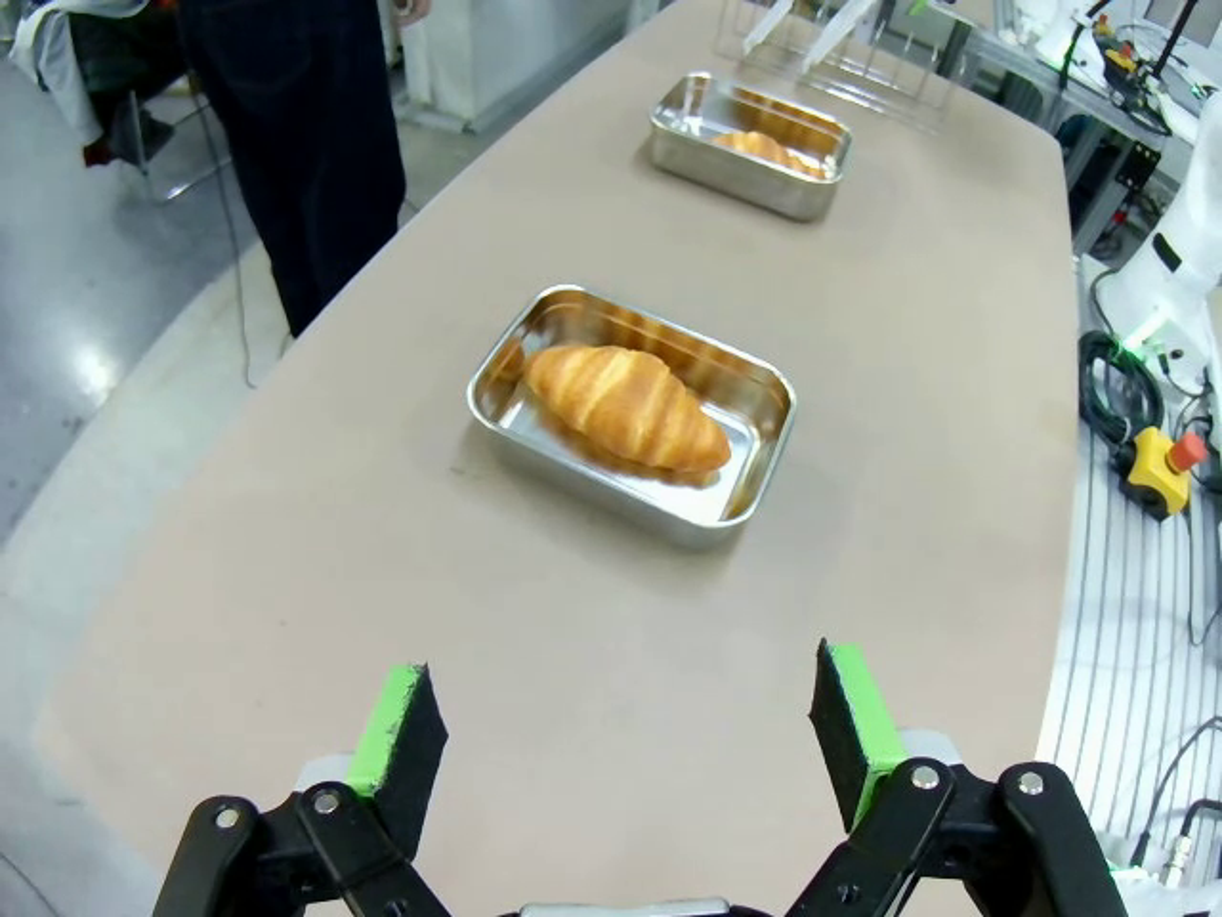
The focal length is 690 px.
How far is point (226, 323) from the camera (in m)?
1.594
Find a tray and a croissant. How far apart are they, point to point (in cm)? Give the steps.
Tray: at (745, 392), depth ≈ 45.2 cm
Croissant: at (617, 396), depth ≈ 42.9 cm
Offset in the image plane ≈ 8.5 cm
Depth offset = 45.2 - 42.9 = 2.3 cm
Distance = √(offset in the image plane² + depth offset²) = √(8.5² + 2.3²) = 8.8 cm
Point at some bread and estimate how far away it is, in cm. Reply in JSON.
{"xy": [745, 142], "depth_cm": 58.4}
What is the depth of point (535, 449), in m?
0.405
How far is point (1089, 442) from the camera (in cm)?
68.4
